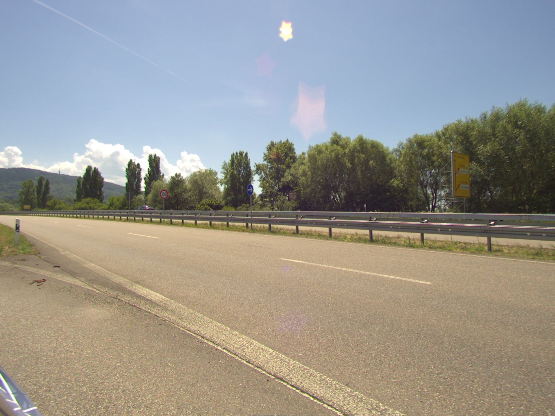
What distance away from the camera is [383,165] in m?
37.6

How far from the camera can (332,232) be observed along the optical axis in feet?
53.6

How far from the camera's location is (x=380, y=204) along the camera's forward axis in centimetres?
3566

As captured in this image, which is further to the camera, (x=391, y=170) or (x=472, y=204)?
(x=391, y=170)

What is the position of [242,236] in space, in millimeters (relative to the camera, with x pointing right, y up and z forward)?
(-1550, -1230, 15254)

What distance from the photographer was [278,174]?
49.6m

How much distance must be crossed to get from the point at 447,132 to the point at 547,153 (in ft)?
27.0

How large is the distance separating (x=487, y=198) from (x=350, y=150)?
1344cm

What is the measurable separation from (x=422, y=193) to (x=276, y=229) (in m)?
30.6

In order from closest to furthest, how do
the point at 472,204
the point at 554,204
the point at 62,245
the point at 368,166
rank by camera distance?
the point at 62,245 → the point at 554,204 → the point at 472,204 → the point at 368,166

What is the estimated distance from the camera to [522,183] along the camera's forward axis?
27.2m

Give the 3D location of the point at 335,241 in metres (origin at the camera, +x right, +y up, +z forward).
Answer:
(2.11, -1.18, 12.56)

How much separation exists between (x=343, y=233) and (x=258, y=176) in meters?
39.9

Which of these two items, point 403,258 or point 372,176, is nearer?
point 403,258

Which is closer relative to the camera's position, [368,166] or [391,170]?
[368,166]

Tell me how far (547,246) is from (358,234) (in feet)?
20.6

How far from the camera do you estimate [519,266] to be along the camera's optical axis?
7220 mm

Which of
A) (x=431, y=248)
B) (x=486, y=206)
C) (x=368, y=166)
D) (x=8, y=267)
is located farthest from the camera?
(x=368, y=166)

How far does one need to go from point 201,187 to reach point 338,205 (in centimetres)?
4165

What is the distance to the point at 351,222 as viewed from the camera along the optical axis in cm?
1324

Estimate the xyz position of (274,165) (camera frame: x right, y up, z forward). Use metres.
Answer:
(-0.44, 6.03, 51.03)

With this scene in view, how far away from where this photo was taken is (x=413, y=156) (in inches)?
1411

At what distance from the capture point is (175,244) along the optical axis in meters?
12.7
